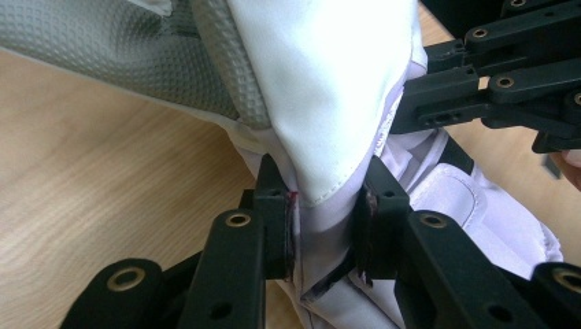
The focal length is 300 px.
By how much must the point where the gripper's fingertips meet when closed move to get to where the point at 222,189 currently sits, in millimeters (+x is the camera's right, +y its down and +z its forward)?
(-46, 6, 48)

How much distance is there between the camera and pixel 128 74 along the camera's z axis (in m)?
0.083

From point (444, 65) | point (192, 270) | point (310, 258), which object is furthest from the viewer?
point (444, 65)

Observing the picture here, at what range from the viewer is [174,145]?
0.526 feet

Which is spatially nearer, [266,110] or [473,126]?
[266,110]

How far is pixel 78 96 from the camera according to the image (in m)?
0.151

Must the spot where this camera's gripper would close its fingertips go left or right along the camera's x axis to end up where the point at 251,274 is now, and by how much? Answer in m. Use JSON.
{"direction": "left", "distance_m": 0.017}

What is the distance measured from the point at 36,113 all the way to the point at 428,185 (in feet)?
0.579

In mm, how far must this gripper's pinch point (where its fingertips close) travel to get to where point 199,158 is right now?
78

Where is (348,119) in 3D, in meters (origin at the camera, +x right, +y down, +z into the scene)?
(0.014, -0.011, 0.073)

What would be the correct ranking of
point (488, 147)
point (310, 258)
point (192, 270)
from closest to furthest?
point (192, 270) < point (310, 258) < point (488, 147)

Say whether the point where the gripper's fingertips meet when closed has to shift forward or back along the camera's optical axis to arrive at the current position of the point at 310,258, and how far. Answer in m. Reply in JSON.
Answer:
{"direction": "back", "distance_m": 0.025}

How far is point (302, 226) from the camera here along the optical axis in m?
0.085

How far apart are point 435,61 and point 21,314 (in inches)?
7.66

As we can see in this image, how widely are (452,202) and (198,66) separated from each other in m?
0.094

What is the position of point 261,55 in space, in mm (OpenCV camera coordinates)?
(-6, -24, 64)

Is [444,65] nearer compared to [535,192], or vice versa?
[444,65]

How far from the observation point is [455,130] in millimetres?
251

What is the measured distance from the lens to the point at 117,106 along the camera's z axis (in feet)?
0.513

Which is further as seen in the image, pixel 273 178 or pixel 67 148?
pixel 67 148

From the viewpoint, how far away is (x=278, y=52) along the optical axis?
0.209 feet

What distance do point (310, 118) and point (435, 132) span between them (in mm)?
75

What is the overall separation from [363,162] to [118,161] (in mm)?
125

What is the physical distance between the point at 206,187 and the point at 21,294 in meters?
0.084

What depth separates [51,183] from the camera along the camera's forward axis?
5.26 inches

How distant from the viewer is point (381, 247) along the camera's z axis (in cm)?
7.5

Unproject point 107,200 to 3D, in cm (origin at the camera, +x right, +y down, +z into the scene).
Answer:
(-8.6, 1.7, 14.0)
